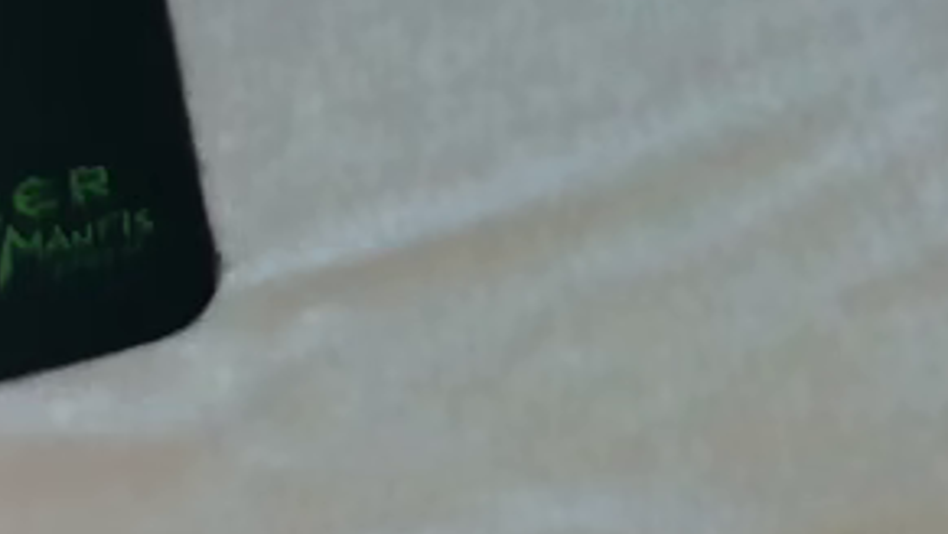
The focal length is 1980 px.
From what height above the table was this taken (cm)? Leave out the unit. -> 36.6
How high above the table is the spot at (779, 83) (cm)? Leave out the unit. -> 0.0
